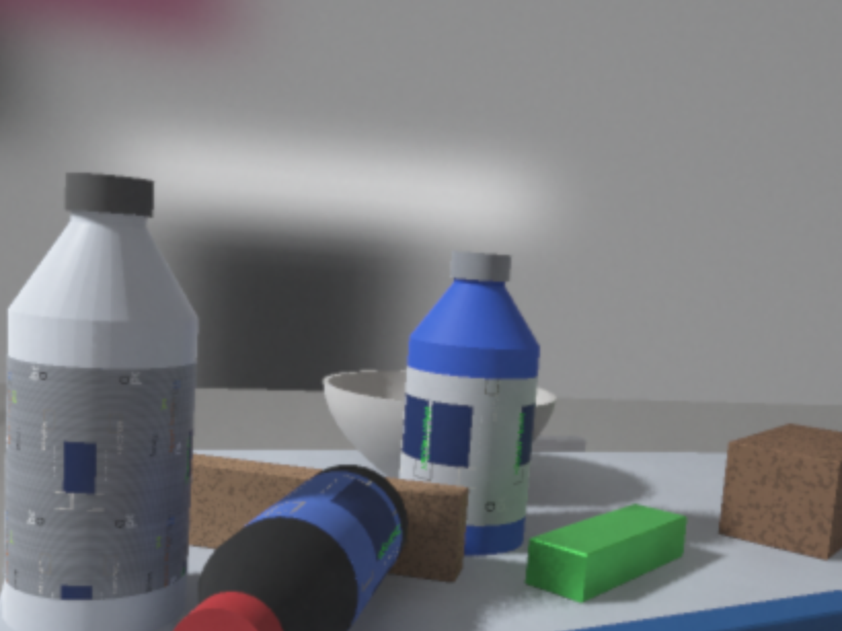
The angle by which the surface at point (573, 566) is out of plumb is 0 degrees.
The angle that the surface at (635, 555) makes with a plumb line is 0 degrees.
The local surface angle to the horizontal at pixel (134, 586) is 89 degrees.
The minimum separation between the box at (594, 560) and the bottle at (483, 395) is 0.03 m.
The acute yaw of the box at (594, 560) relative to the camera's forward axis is 41 degrees.
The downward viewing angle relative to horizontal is 4 degrees.
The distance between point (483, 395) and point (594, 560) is 0.09 m.
